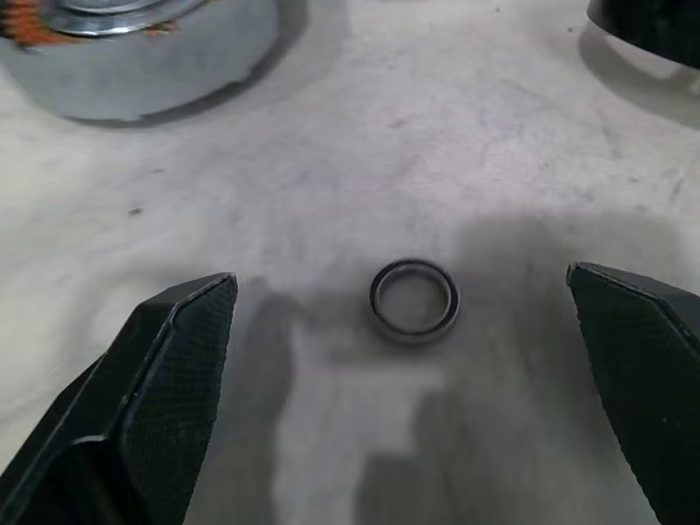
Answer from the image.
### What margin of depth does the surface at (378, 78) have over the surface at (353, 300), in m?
It's 0.048 m farther away.

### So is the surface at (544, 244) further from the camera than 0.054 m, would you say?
yep

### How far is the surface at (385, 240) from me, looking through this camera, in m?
It's roughly 0.124 m from the lens.

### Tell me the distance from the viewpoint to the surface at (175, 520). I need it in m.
Depth: 0.071 m.

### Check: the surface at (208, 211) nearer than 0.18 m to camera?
yep

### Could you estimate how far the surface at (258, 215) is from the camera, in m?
Approximately 0.132 m.

